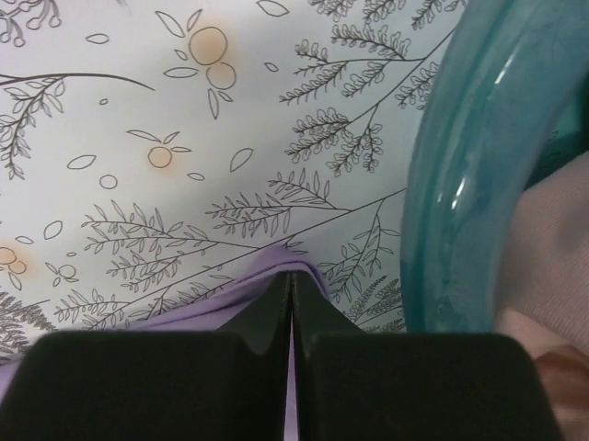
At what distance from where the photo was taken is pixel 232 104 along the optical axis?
126mm

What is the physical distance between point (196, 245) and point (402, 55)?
0.104 meters

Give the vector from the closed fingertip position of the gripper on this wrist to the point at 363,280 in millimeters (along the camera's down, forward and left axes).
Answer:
(5, 8, -31)

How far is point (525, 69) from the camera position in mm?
109

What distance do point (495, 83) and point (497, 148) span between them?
20mm

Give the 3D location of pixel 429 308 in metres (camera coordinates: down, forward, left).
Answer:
(0.031, 0.133, -0.049)

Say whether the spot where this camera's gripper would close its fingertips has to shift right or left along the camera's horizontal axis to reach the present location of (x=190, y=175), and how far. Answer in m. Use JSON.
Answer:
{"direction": "left", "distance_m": 0.038}

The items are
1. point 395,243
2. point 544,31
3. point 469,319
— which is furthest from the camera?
point 395,243

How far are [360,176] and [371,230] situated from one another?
0.92 inches

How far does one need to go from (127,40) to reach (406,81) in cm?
9.5

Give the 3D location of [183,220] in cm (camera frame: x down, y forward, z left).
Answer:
(-0.2, 14.2, 4.4)

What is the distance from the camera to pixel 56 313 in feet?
0.511

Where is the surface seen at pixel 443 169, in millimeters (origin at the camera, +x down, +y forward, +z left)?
(-18, 121, -50)

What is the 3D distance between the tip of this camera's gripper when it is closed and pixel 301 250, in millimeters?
9

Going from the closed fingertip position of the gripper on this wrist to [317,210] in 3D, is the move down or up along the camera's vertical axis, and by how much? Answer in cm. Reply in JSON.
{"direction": "up", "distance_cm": 2.5}

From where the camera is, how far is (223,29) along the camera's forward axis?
0.117m

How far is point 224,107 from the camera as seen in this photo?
12.6cm

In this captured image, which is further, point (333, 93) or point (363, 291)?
point (363, 291)

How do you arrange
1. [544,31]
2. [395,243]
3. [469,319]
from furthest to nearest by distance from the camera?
[395,243], [469,319], [544,31]

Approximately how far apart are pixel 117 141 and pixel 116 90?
18 millimetres

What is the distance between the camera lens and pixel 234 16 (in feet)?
0.379

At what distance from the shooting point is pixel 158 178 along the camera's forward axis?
0.443ft

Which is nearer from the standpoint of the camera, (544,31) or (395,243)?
(544,31)

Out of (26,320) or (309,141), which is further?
(26,320)

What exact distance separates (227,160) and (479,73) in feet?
0.291

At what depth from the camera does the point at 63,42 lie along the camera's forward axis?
116 mm

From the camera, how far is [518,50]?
109mm
